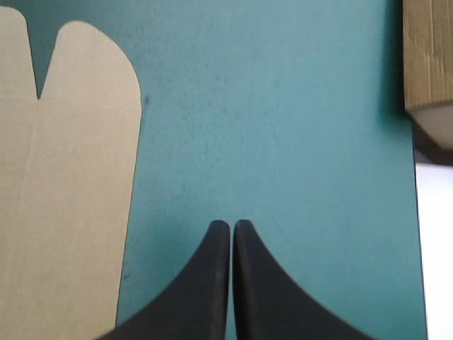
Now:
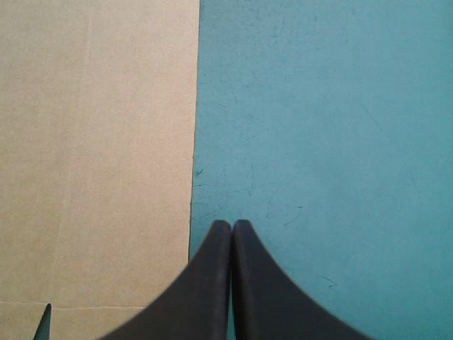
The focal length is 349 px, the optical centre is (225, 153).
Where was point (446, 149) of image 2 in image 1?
[335, 264]
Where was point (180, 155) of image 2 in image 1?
[109, 265]
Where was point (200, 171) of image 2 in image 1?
[127, 280]
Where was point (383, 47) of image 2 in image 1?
[295, 169]
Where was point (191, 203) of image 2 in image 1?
[116, 310]
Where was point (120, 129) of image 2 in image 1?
[56, 239]
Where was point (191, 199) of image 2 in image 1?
[116, 306]
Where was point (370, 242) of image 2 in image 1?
out of view
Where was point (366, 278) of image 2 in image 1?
out of view
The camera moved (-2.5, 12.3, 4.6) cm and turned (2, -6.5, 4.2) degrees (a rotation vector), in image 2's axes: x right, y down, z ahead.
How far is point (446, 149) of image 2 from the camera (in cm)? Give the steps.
Same point in image 1: (335, 264)
Lens distortion: small
Corrected for the turn = (335, 264) rotated by (-2, 6.5, -4.2) degrees = (391, 273)
Shift in y = 273 − 149 = 124 px
Pixels from centre = 273 − 153 = 120 px
Depth = (focal length × move down − pixels from centre × move ahead) / shift = (349 × 12.3 − 120 × 4.6) / 124 = (4292.7 − 552) / 124 = 3740.7 / 124 = 30.2 cm
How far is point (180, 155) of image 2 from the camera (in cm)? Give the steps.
Same point in image 1: (109, 265)
Lens distortion: small
Corrected for the turn = (109, 265) rotated by (-2, 6.5, -4.2) degrees = (159, 282)
Shift in y = 282 − 155 = 127 px
Pixels from centre = 282 − 153 = 129 px
Depth = (focal length × move down − pixels from centre × move ahead) / shift = (349 × 12.3 − 129 × 4.6) / 127 = (4292.7 − 593.4) / 127 = 3699.3 / 127 = 29.1 cm
